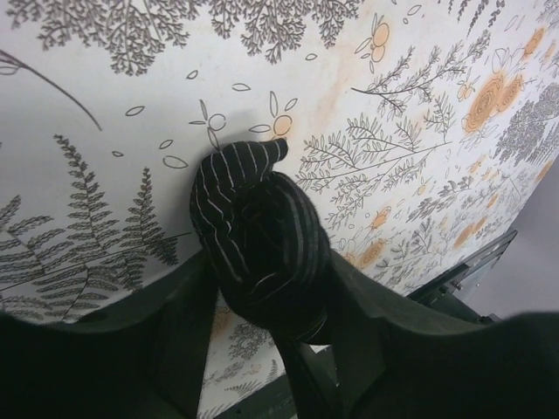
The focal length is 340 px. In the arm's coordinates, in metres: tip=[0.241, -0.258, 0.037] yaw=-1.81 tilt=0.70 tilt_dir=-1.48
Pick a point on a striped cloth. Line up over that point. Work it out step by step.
Striped cloth: pixel (263, 236)
Spot straight below the gripper: (269, 254)
Offset right in the picture ~ -0.010 m
Offset up in the picture ~ 0.023 m
Picture right, in the arm's axes = (cos(yaw), sin(yaw)) = (cos(-1.81), sin(-1.81)) = (-0.237, -0.972)
Picture up, in the arm's axes = (-sin(yaw), cos(yaw)) = (0.972, -0.237)
Move = offset right * picture right + offset up * picture up = -0.010 * (-0.237, -0.972) + 0.023 * (0.972, -0.237) = (0.025, 0.004) m
New position = tip + move = (0.241, -0.258) + (0.025, 0.004) = (0.266, -0.254) m
Distance to move = sqrt(0.025**2 + 0.004**2) = 0.025 m
Lined up to begin with (within 0.02 m)? 0.025 >= 0.02, so no
